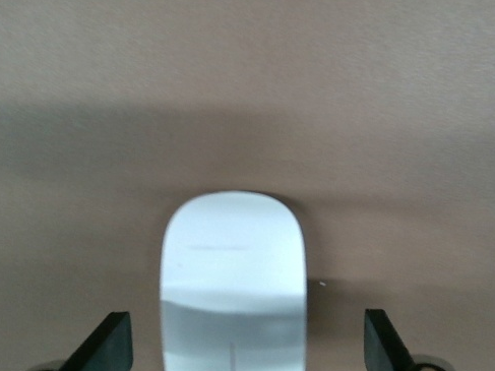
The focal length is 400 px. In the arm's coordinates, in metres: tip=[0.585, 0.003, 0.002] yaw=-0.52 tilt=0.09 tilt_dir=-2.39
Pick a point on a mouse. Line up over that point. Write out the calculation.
Mouse: at (235, 298)
Spot straight below the gripper: (249, 318)
Gap right in the picture ≈ -0.005 m
Gap up in the picture ≈ 0.011 m
Picture right, in the arm's axes = (cos(yaw), sin(yaw)) = (cos(-0.52), sin(-0.52)) = (0.868, -0.497)
Picture up, in the arm's axes = (-sin(yaw), cos(yaw)) = (0.497, 0.868)
Move = gap right × picture right + gap up × picture up = -0.005 × (0.868, -0.497) + 0.011 × (0.497, 0.868) = (0.001, 0.012) m
New position = tip + move = (0.585, 0.003) + (0.001, 0.012) = (0.586, 0.015) m
Length of the move = √(0.001² + 0.012²) = 0.012 m
Lined up to begin with (within 0.02 m)? 0.012 < 0.02, so yes
